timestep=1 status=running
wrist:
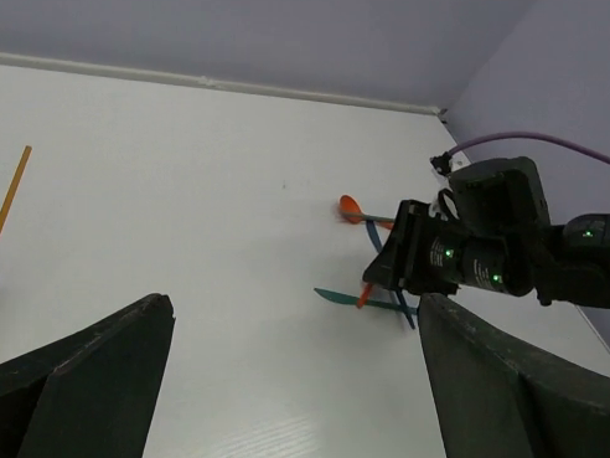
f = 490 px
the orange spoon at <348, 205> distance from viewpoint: 672 millimetres
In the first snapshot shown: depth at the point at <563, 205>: 858 millimetres
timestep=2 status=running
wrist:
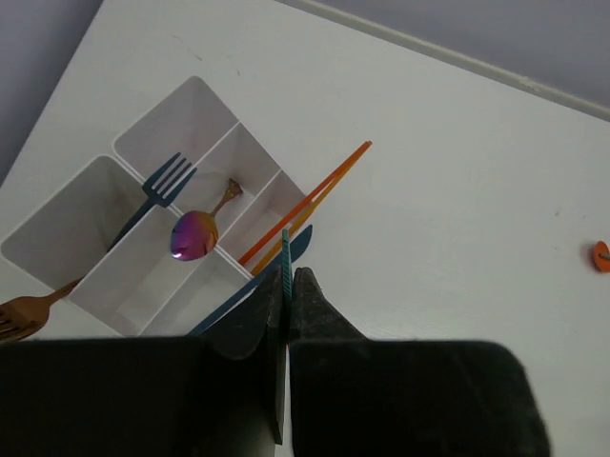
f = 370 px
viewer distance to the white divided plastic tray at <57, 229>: 270 millimetres
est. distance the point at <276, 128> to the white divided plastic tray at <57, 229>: 264 millimetres
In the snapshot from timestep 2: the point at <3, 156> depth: 393 millimetres
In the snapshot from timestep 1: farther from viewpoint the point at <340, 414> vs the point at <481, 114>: the point at <481, 114>
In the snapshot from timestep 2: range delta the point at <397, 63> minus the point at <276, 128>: 75 millimetres
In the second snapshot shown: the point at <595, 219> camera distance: 515 millimetres
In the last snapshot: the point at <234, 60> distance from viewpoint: 467 millimetres
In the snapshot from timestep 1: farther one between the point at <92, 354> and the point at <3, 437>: the point at <92, 354>
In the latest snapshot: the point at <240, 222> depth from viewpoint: 333 millimetres
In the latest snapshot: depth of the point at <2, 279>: 340 millimetres
